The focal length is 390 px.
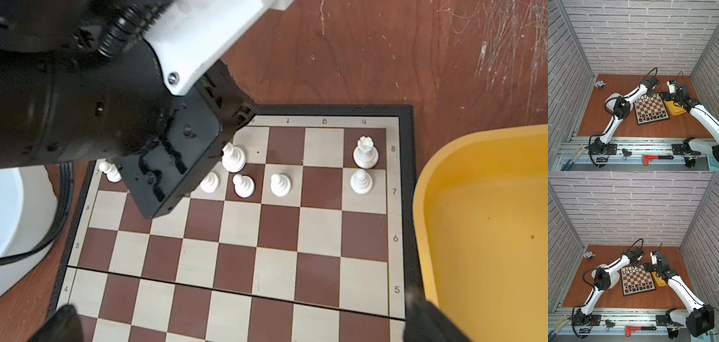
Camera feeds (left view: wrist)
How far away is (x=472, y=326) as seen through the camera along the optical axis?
0.933 ft

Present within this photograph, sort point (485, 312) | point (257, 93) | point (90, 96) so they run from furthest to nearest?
point (257, 93) → point (485, 312) → point (90, 96)

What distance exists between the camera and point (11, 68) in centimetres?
11.4

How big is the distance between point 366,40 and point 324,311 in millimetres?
222

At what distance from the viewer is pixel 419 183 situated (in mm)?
254

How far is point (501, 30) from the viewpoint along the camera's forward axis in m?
0.338

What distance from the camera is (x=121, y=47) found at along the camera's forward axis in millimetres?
135

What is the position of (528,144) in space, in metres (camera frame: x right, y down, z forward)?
(0.156, -0.018, 0.259)

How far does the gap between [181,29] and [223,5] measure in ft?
0.073

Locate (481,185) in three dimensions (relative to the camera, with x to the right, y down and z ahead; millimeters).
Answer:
(147, 7, 302)

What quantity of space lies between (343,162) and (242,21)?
6.97 inches

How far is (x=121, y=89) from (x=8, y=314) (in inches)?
12.53

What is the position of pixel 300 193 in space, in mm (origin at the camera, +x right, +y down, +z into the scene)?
(19, 14, 319)

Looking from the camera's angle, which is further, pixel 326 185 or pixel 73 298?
pixel 73 298

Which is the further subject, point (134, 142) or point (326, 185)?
point (326, 185)

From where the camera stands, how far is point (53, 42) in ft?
0.319

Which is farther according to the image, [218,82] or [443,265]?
[443,265]

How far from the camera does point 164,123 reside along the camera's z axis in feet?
0.584

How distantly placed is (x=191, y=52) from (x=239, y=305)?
0.198m

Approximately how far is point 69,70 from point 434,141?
278mm

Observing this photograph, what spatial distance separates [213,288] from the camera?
31.6cm

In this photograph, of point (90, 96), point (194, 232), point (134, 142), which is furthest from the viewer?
point (194, 232)

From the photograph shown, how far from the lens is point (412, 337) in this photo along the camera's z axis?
0.347 feet
